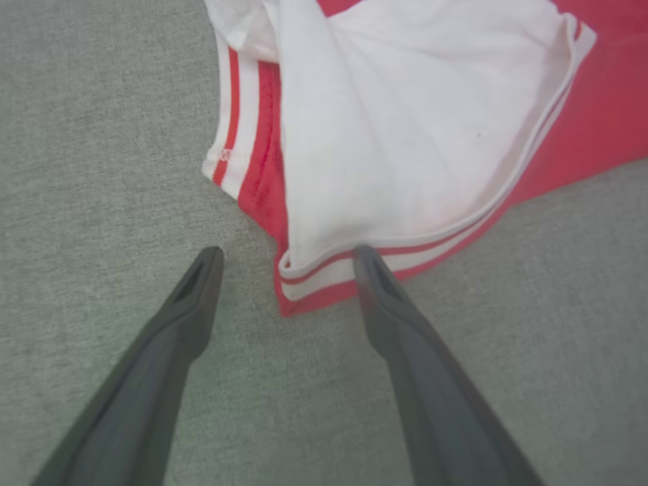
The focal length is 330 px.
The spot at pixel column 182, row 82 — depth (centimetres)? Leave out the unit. 13.7
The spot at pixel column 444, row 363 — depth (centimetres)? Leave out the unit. 6.8
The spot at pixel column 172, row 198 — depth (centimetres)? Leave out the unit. 12.6
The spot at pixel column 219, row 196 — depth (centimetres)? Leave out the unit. 12.8
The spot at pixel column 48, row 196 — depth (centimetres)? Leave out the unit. 12.2
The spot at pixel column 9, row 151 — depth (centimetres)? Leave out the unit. 12.5
